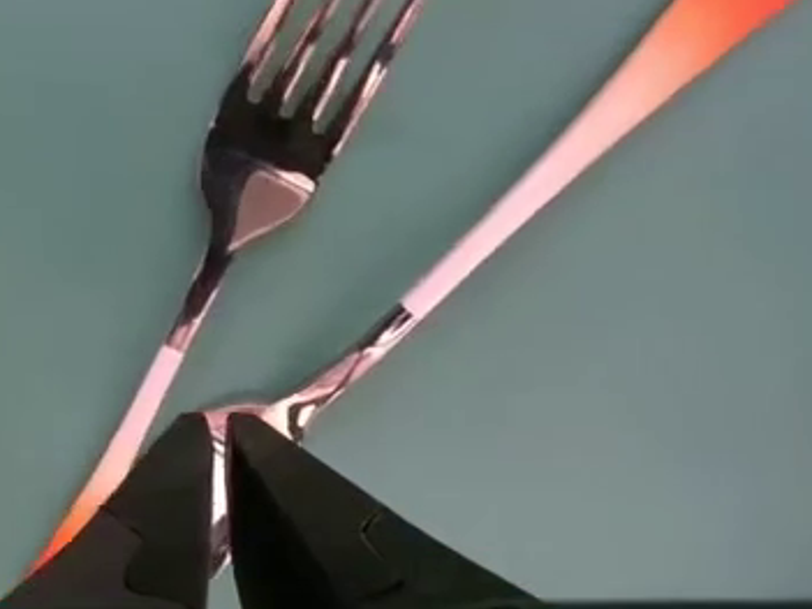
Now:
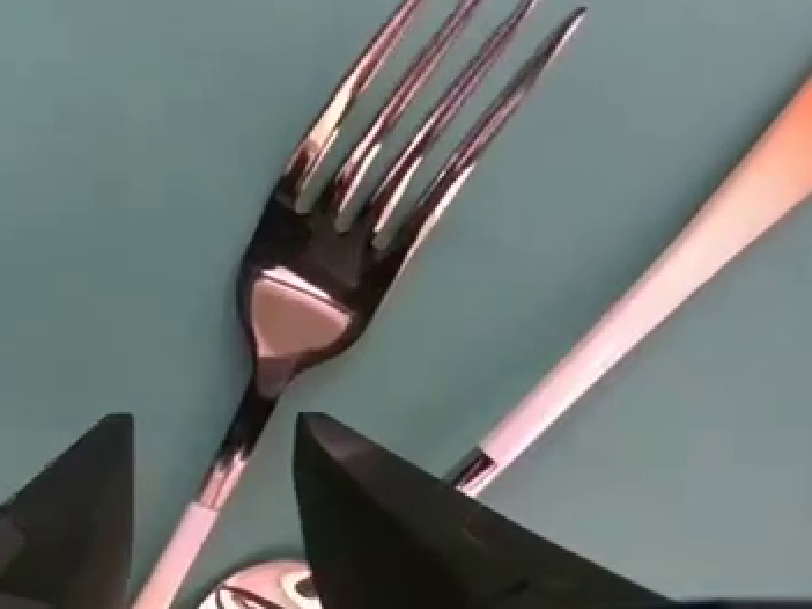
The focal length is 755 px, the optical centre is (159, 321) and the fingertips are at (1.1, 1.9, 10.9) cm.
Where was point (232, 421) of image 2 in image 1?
[197, 275]
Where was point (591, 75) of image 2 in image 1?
out of view
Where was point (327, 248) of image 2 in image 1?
[275, 132]
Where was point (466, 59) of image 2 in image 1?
out of view
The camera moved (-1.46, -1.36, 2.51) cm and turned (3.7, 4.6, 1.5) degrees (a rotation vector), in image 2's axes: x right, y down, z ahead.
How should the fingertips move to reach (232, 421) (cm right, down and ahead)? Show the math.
Match in image 1: (197, 275)
Lens distortion: small
Corrected for the turn = (197, 275) rotated by (-3.7, -4.6, -1.5) degrees = (136, 324)
Disparity in y = 324 − 421 = -97 px
Pixels from centre = 324 − 321 = 3 px
Depth = (focal length × move down − pixels from centre × move ahead) ÷ disparity = (755 × (-1.36) − 3 × 2.51) ÷ (-97) = (-1026.8 − 7.53) ÷ (-97) = -1034.33 ÷ (-97) = 10.7 cm
Right of the camera = (x − centre x) × depth ÷ focal length = (232 − 159) × 10.7 ÷ 755 = 1.0 cm
Down from the camera = (y − centre y) × depth ÷ focal length = (421 − 321) × 10.7 ÷ 755 = 1.4 cm
Offset = (right, down, depth) − fingertips = (1.0, 1.4, 10.7) − (1.1, 1.9, 10.9) = (-0.1, -0.5, -0.2) cm
Between the fingers? yes
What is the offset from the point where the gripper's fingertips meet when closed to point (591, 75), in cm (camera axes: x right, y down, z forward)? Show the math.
Match in image 1: out of view, so can't triangulate
Depth ≈ 9.3 cm
Right of the camera = (x − centre x) × depth ÷ focal length = (591 − 159) × 9.3 ÷ 755 = 5.3 cm
Down from the camera = (y − centre y) × depth ÷ focal length = (75 − 321) × 9.3 ÷ 755 = -3.0 cm
Offset = (right, down, depth) − fingertips = (5.3, -3.0, 9.3) − (1.1, 1.9, 10.9) = (4.2, -4.9, -1.6) cm
Between the fingers? no
